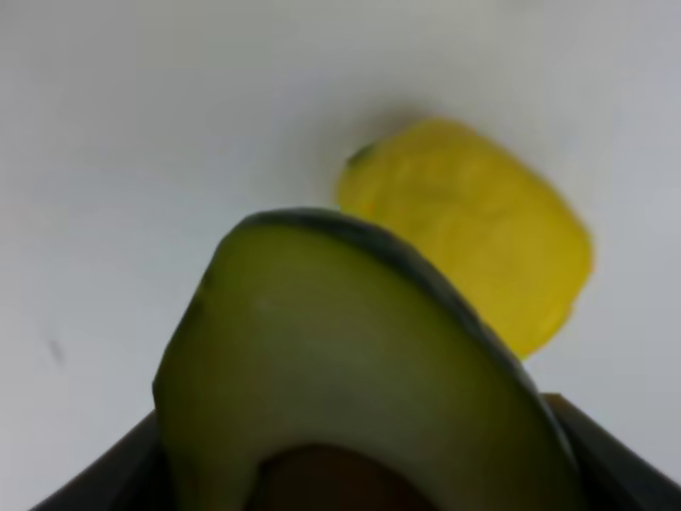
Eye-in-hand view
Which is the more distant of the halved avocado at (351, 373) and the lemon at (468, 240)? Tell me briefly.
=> The lemon is further away.
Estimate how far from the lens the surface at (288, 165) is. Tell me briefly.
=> 21.7 centimeters, roughly.
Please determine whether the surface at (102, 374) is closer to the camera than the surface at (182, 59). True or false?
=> false
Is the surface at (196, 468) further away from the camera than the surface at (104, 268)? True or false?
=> false
